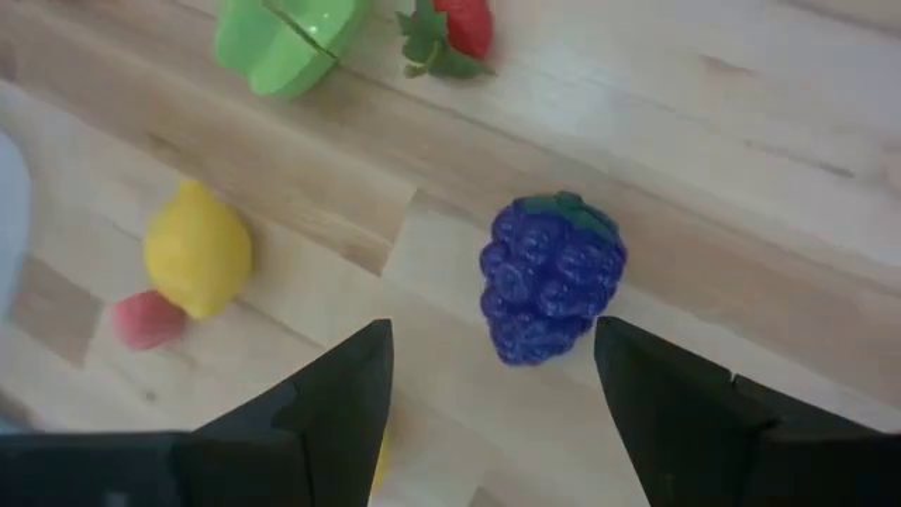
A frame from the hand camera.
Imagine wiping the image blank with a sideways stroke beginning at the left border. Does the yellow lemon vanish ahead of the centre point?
yes
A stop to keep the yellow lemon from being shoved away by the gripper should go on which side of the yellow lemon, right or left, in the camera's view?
left
